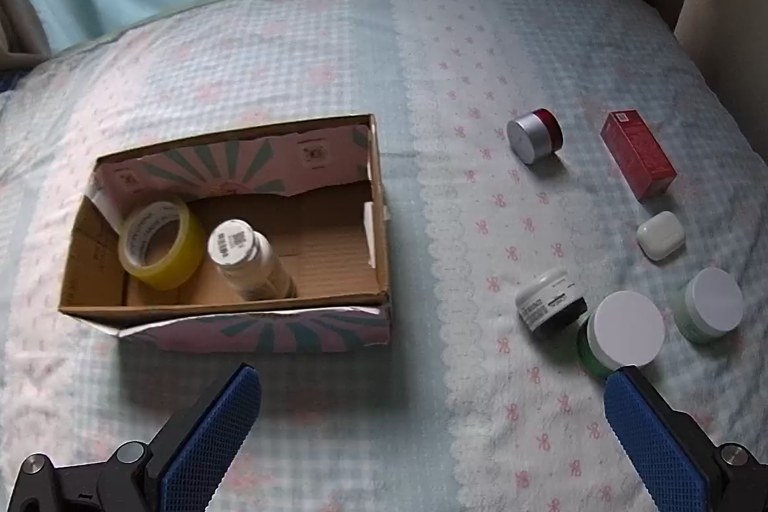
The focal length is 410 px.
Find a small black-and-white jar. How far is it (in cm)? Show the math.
Position in the image: (551, 303)
Edges: (521, 321), (576, 287)
Apparent size = √((576 - 521)² + (321 - 287)²) = 65 px
True size ≈ 5.3 cm
Depth = focal length · true size / apparent size = 410 · 5.3 / 65 = 33.4 cm
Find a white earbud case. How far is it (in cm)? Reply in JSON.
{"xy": [660, 235], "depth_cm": 37.0}
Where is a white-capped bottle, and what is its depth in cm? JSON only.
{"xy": [249, 260], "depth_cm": 26.8}
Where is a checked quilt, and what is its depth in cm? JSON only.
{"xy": [435, 509], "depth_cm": 27.3}
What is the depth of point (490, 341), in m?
0.337
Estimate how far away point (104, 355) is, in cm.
31.1
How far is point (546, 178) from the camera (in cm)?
41.3
